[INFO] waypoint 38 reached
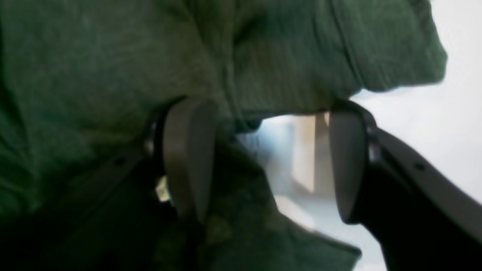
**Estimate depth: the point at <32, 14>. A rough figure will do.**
around 12 cm

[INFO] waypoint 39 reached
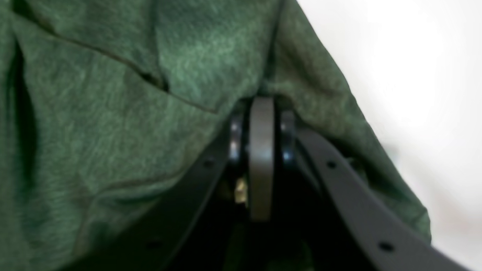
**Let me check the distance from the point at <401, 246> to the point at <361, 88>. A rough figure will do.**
around 7 cm

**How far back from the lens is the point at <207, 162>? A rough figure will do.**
around 9 cm

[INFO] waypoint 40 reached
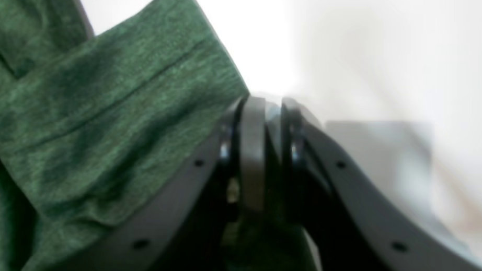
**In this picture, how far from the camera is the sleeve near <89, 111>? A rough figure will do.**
around 13 cm

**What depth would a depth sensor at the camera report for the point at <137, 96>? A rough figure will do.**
around 12 cm

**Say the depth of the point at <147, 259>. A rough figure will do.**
around 5 cm

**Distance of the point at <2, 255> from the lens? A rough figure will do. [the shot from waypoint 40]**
around 14 cm

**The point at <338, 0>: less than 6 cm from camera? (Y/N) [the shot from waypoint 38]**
N

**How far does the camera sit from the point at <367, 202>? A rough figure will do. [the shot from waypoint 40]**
around 6 cm

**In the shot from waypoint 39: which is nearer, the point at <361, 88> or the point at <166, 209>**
the point at <166, 209>

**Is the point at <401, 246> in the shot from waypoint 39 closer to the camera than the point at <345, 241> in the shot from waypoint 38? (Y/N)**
Y

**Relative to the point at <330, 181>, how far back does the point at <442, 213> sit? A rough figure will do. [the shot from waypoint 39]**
around 3 cm

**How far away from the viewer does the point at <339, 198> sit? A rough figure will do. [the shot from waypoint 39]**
around 7 cm

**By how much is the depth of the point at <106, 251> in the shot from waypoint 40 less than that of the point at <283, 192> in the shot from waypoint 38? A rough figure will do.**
10 cm

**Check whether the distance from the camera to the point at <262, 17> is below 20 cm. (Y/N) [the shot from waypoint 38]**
Y

